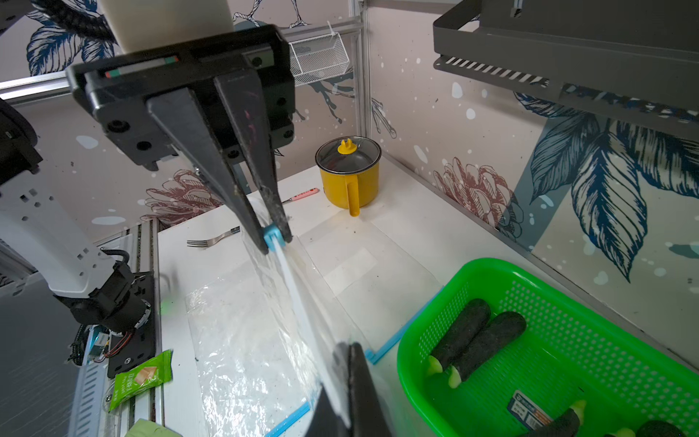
> The eggplant near <474, 316>: nearer than 0.2m to the end effector's fingertips?
No
